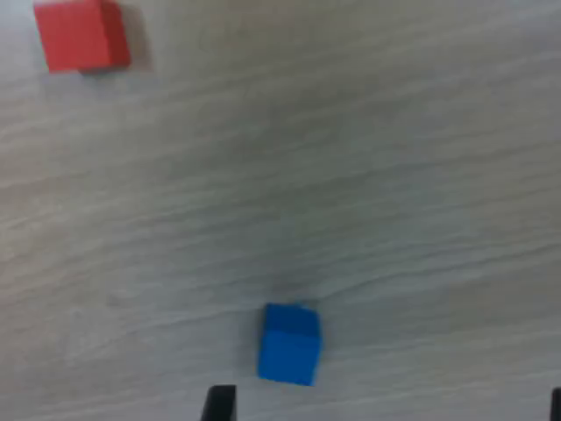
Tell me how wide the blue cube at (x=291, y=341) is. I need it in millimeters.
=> 26 mm.
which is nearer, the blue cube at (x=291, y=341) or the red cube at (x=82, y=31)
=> The red cube.
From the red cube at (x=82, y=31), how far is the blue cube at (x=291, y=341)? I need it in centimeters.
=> 15.0 cm.
